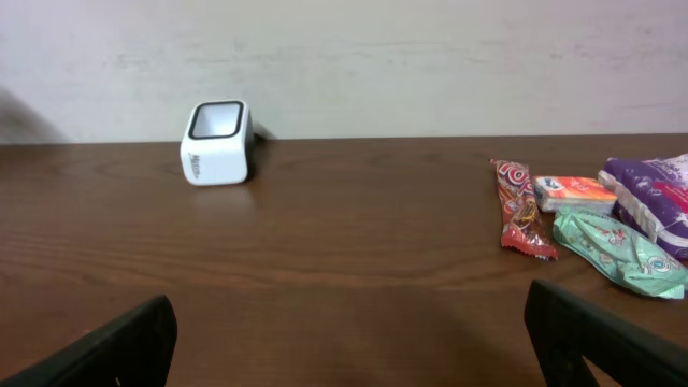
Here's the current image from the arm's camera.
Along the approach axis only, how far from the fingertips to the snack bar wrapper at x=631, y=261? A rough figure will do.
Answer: 17 centimetres
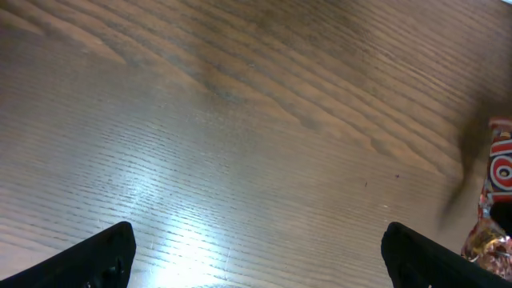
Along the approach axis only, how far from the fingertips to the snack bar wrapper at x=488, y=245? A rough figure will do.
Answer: 11 centimetres
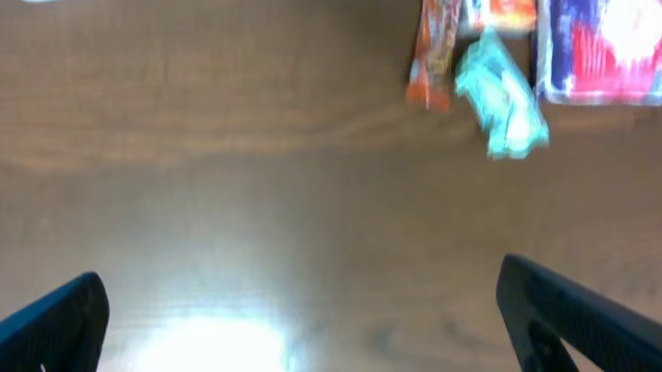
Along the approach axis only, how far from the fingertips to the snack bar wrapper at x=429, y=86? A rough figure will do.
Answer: 31 centimetres
